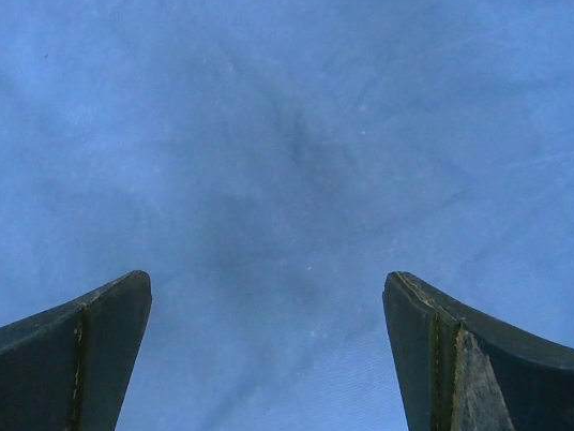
- Going by depth from the camera, is pixel (560, 252) the nearer one relative to pixel (440, 321)? (yes/no)
= No.
- Estimate how far from the lens pixel (212, 179) is. (Unit: cm) Leave out the unit.
= 22.3
- At what distance from the camera does pixel (563, 250) appear? (Unit: cm) Leave out the unit.
= 22.8
- Could you estimate how far pixel (271, 201) is from the camera? (Unit: cm) Leave out the unit.
= 22.4
- How far is pixel (435, 277) from pixel (560, 252)? (Unit: cm) Leave out the unit.
= 7.0
- what depth is pixel (435, 277) at
(Unit: cm) Leave out the unit.
= 23.0
- How far from the camera would you say pixel (417, 158) is? (Unit: cm) Leave out the unit.
= 22.1
